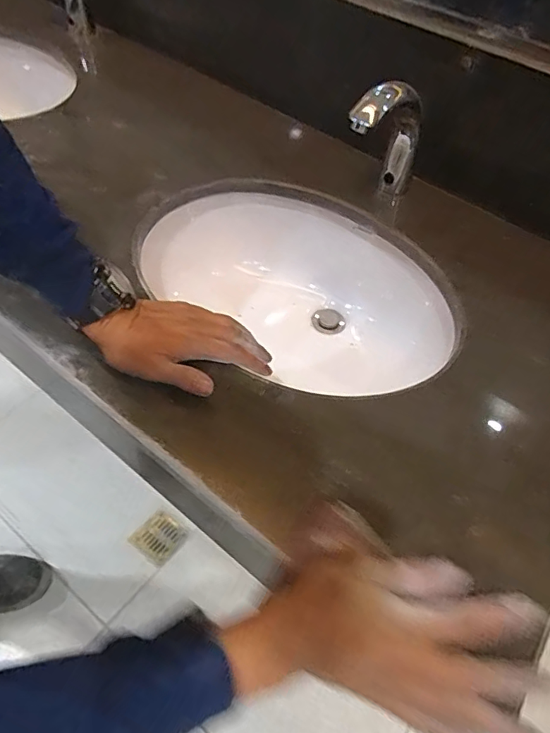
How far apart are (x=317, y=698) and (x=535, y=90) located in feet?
3.795

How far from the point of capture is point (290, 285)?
847 mm

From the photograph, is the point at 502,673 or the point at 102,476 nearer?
the point at 502,673

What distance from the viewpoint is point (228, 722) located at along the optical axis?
103.0 centimetres

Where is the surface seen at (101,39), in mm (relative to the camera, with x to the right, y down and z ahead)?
(-353, -671, 1021)

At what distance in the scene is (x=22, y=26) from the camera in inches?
45.15

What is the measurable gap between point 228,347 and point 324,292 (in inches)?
14.69

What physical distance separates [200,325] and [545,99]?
0.544 m

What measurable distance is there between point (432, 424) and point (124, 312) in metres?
0.323

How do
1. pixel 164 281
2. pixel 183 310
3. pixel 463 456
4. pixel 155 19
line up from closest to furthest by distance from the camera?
1. pixel 463 456
2. pixel 183 310
3. pixel 164 281
4. pixel 155 19

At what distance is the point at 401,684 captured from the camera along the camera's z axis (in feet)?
1.063

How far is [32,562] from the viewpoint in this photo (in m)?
1.163

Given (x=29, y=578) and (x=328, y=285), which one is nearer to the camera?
(x=328, y=285)

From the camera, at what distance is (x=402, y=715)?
33.4 cm

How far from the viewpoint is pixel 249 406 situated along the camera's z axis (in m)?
0.493

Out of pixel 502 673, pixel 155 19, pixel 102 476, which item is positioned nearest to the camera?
pixel 502 673

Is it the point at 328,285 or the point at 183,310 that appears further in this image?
the point at 328,285

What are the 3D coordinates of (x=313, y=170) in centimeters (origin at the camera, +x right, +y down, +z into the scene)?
(6.4, -32.2, 80.0)

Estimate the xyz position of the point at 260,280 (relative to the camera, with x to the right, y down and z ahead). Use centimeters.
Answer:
(-2.2, -14.2, 81.5)

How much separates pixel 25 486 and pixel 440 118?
4.153 ft

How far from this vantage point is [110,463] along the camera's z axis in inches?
53.20

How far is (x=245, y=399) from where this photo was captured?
0.497 meters

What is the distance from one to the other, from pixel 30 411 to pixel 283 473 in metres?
1.175
